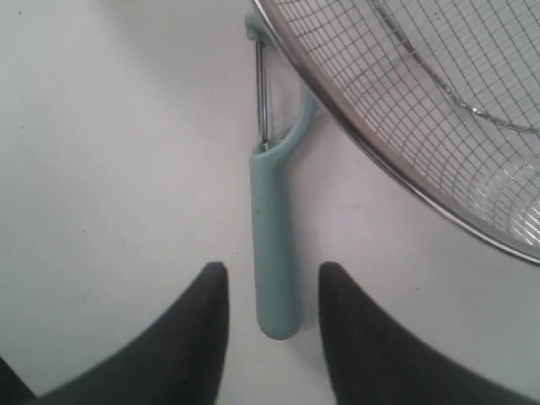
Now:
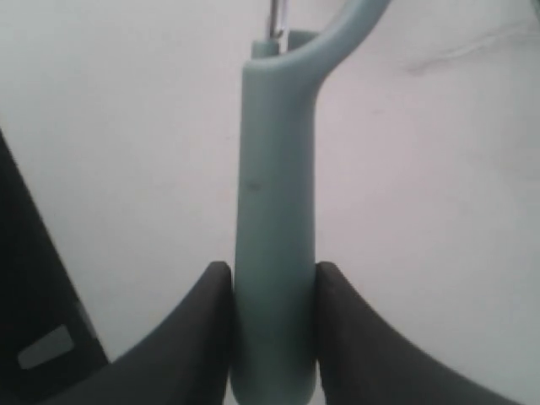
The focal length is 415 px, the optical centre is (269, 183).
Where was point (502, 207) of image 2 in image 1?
[409, 257]
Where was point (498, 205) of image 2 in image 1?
[404, 256]
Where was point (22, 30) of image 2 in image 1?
out of view
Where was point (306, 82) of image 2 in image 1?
moved
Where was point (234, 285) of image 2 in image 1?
on the gripper
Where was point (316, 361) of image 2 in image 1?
on the gripper
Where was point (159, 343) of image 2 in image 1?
on the gripper
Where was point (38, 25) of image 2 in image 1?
out of view
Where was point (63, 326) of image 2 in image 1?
out of view
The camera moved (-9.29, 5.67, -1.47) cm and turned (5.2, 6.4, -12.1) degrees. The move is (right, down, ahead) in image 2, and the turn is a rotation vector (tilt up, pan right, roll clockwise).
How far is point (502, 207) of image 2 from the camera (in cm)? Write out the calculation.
Match in image 1: (409, 257)
Lens distortion: small
With the camera's turn undone = (409, 257) rotated by (-5.2, -6.4, 12.1) degrees = (340, 317)
Parallax in x = 340 − 502 = -162 px
Pixels from centre = 340 − 269 = 71 px
Depth = (focal length × move right − pixels from centre × move ahead) / parallax = (415 × (-9.29) − 71 × (-1.47)) / (-162) = (-3855.35 − (-104.37)) / (-162) = -3750.98 / (-162) = 23.2 cm
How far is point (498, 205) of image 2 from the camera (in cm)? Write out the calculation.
Match in image 1: (404, 256)
Lens distortion: small
With the camera's turn undone = (404, 256) rotated by (-5.2, -6.4, 12.1) degrees = (335, 315)
Parallax in x = 335 − 498 = -163 px
Pixels from centre = 335 − 269 = 66 px
Depth = (focal length × move right − pixels from centre × move ahead) / parallax = (415 × (-9.29) − 66 × (-1.47)) / (-163) = (-3855.35 − (-97.02)) / (-163) = -3758.33 / (-163) = 23.1 cm
